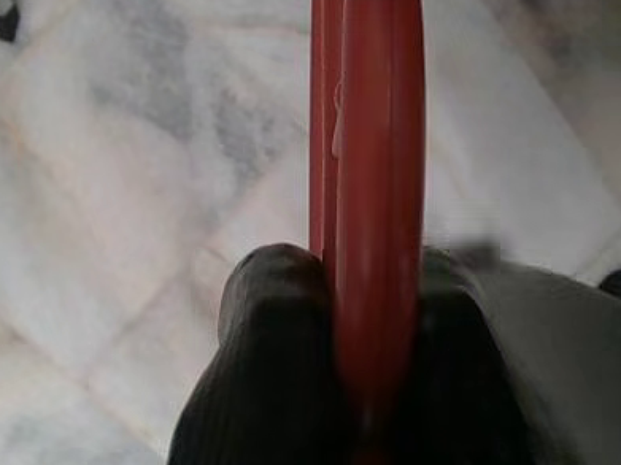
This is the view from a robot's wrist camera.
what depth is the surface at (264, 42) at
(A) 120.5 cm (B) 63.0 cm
B
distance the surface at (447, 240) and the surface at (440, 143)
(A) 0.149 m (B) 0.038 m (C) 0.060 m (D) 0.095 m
D
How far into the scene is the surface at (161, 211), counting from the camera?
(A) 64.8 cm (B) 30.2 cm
A
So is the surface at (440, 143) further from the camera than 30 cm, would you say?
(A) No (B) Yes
B
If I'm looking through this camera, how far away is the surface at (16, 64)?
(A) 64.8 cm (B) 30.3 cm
A
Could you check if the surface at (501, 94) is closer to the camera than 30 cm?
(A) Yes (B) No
B
